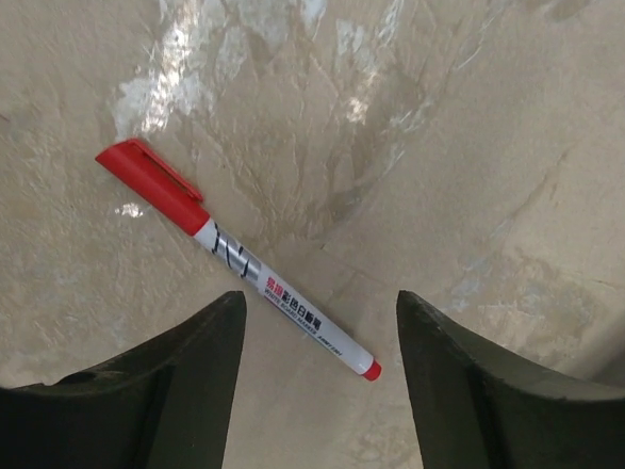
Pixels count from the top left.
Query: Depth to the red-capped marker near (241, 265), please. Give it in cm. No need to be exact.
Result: The camera is 16 cm from the red-capped marker near (241, 265).
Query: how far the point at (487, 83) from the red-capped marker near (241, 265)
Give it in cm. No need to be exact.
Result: Approximately 11 cm.
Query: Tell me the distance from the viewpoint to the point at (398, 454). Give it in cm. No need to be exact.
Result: Its depth is about 21 cm.
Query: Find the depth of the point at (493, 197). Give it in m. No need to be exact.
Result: Roughly 0.17 m.
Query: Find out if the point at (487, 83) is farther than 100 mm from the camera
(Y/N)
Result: Y
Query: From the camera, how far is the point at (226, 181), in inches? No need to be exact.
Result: Somewhere near 6 in.
